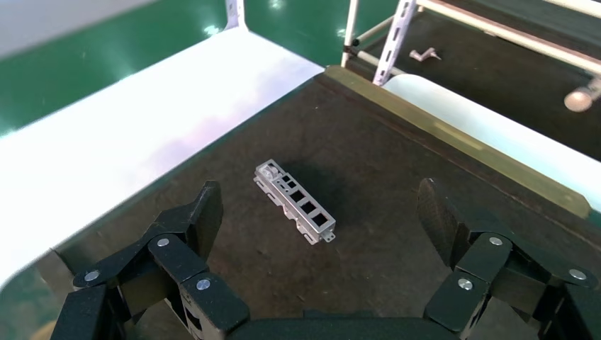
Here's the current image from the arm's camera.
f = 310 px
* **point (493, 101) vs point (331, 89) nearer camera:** point (331, 89)
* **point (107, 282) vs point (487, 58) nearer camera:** point (107, 282)
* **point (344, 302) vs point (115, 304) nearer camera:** point (115, 304)
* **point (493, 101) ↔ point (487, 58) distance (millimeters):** 285
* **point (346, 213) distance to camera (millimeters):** 398
